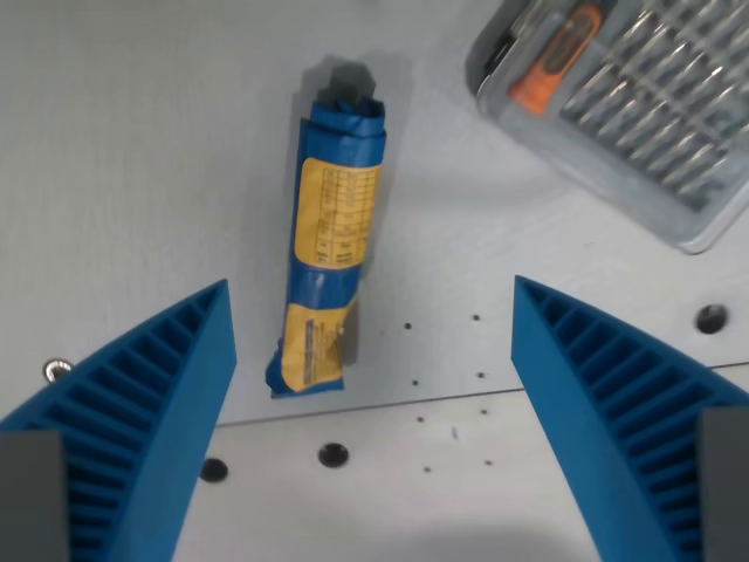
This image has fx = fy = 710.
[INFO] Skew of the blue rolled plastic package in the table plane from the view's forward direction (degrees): 12°
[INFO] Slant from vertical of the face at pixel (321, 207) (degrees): 75°
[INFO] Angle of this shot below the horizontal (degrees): 65°
